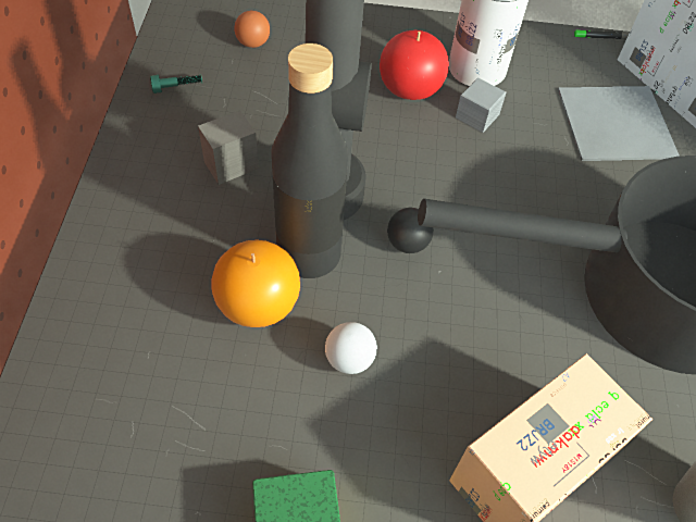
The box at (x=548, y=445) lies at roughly 508 mm from the camera.
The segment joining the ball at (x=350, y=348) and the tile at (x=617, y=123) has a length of 418 mm.
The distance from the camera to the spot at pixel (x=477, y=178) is 744 mm.
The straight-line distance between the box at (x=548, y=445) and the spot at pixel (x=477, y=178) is 317 mm.
